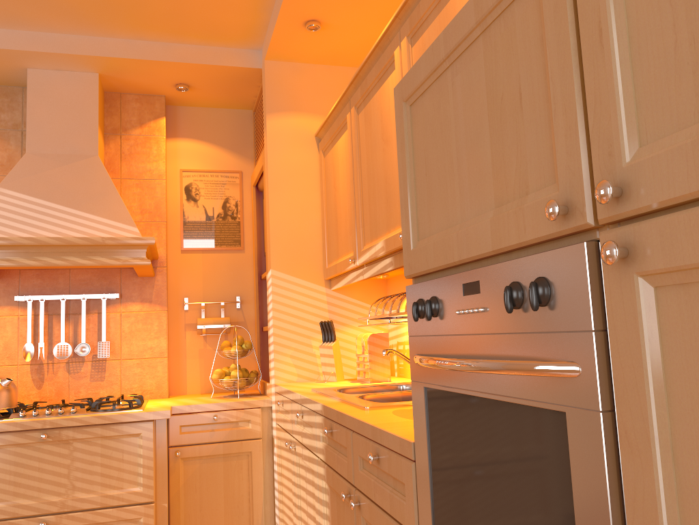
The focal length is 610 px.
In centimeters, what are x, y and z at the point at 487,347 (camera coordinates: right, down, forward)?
(21, 13, 92)

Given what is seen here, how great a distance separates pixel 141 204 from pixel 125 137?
0.39 m

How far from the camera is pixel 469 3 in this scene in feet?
3.14

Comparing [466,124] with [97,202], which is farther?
[97,202]

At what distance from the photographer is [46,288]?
10.5ft

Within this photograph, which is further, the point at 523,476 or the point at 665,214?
the point at 523,476

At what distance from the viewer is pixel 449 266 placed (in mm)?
1047

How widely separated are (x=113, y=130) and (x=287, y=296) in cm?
143

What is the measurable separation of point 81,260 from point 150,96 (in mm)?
1180

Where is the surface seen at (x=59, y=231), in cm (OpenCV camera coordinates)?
(-135, -14, 282)

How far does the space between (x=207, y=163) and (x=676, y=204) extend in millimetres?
3362

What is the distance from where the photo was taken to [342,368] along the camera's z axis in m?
2.89

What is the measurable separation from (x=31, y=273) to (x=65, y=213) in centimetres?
54

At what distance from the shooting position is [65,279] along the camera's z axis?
10.6 ft

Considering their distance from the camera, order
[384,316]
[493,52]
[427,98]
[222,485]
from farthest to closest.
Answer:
[222,485]
[384,316]
[427,98]
[493,52]

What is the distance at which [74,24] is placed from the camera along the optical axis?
114 inches

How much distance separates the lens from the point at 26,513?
2.53 metres

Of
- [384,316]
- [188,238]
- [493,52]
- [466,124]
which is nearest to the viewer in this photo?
[493,52]

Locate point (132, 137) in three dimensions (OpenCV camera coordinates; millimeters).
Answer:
(-1229, -710, 3433)

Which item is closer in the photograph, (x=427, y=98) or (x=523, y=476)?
(x=523, y=476)

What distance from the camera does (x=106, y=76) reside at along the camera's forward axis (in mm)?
3234

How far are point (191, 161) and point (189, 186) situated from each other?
0.16 meters

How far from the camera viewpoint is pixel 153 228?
3.40 m
